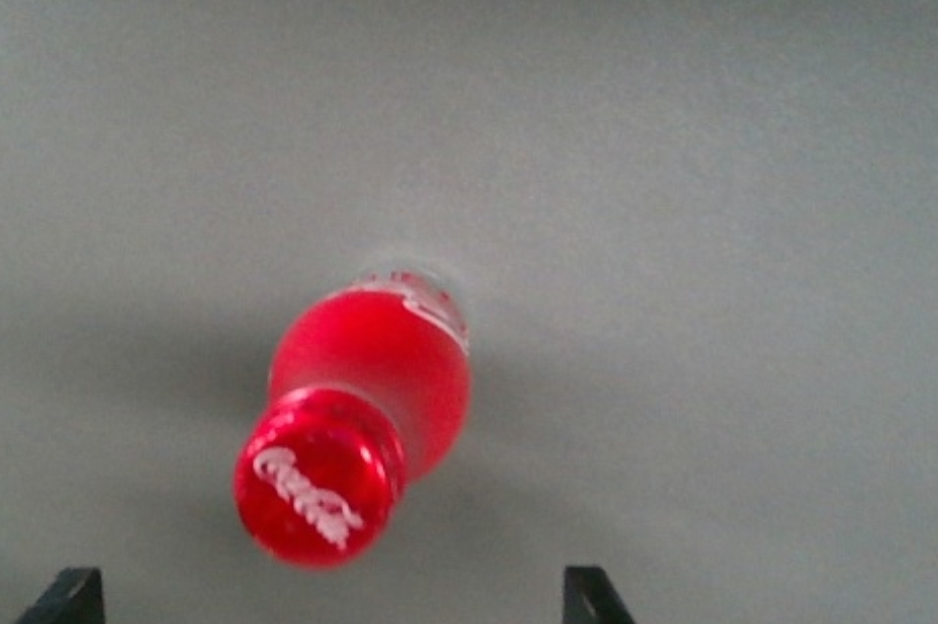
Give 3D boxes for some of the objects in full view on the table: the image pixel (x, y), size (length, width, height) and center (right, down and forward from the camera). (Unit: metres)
red bottle: [325, 548], [0.040, 0.039, 0.182], [-0.021, 0.010, 0.207] m

